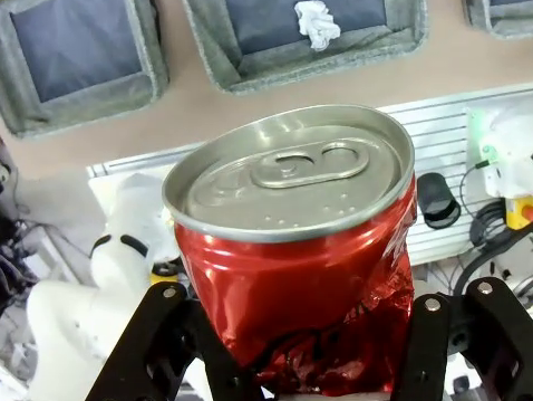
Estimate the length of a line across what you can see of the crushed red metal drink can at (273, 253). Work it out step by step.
Actual size ≈ 6.0 cm
Edges: (183, 258), (405, 246)
Apparent size = sqrt((405 - 183)^2 + (258 - 246)^2) = 222 px
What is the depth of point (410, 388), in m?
0.08
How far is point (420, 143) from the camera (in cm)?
82.5
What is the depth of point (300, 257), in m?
0.09
